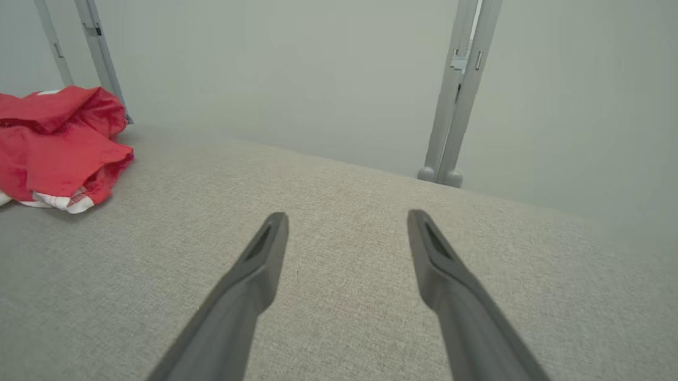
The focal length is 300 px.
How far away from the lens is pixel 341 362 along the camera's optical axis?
0.611 feet

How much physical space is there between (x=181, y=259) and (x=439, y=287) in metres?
0.238

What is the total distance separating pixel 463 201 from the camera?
0.368 meters

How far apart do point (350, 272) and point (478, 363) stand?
0.628ft

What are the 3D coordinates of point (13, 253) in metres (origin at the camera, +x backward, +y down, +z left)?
(-0.257, 0.057, 0.295)

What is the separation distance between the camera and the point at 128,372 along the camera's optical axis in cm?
17.9

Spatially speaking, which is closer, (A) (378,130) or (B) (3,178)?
(B) (3,178)

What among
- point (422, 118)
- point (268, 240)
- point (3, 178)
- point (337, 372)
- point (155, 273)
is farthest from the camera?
point (422, 118)

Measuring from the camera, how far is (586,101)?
55.9cm

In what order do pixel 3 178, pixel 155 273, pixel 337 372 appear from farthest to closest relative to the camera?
1. pixel 3 178
2. pixel 155 273
3. pixel 337 372

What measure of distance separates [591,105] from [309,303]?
0.649 m

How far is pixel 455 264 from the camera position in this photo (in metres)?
0.084

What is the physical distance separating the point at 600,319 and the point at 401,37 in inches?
21.89

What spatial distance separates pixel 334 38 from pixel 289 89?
0.159 m

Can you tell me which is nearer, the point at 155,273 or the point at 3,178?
the point at 155,273

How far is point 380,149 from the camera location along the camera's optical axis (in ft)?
2.399

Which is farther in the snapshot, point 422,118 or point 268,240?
point 422,118

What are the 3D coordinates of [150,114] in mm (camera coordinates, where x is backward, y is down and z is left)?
(-882, -226, 557)

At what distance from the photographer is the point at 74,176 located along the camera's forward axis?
0.304m

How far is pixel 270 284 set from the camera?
86 millimetres

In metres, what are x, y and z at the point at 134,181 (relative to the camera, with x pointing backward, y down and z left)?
(-0.360, -0.011, 0.248)

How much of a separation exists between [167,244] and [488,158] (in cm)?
64.4

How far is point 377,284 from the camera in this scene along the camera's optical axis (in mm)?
240
